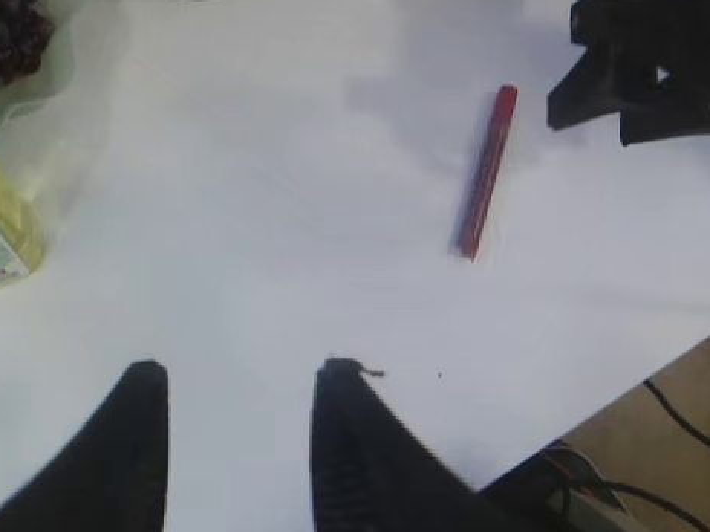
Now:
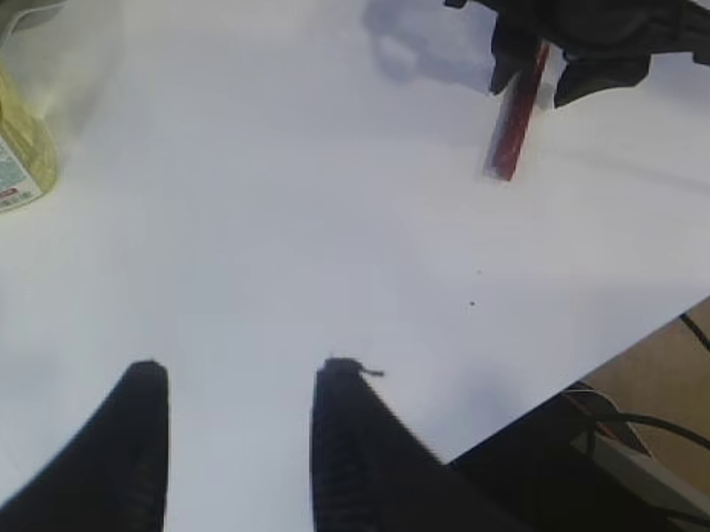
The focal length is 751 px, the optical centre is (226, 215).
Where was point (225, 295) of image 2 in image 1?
[204, 370]
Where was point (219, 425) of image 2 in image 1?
[198, 499]
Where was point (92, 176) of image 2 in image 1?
[78, 256]
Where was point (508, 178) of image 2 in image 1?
[472, 256]
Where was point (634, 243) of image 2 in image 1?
[589, 318]
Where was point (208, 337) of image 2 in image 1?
[188, 411]
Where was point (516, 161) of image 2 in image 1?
[479, 240]
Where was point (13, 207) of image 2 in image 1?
[1, 284]
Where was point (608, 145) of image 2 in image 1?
[562, 226]
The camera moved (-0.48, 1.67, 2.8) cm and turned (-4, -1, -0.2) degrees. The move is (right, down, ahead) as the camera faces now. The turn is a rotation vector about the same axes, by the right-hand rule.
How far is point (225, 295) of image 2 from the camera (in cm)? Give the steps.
In image 1: (204, 370)
Lens distortion: small
Without the rotation = (204, 370) rotated by (4, 1, 0.2) degrees = (217, 316)
Disparity in y = 316 - 295 = 21 px
Pixels from centre = 316 - 215 = 101 px
Depth = (focal length · move down - pixels from centre · move ahead) / disparity = (751 · 1.67 - 101 · 2.8) / 21 = (1254.17 - 282.8) / 21 = 971.37 / 21 = 46.3 cm
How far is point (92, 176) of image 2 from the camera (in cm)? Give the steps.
In image 1: (78, 256)
Lens distortion: small
Without the rotation = (78, 256) rotated by (4, 1, 0.2) degrees = (92, 203)
Disparity in y = 203 - 176 = 27 px
Pixels from centre = 203 - 215 = -12 px
Depth = (focal length · move down - pixels from centre · move ahead) / disparity = (751 · 1.67 - (-12) · 2.8) / 27 = (1254.17 - (-33.6)) / 27 = 1287.77 / 27 = 47.7 cm
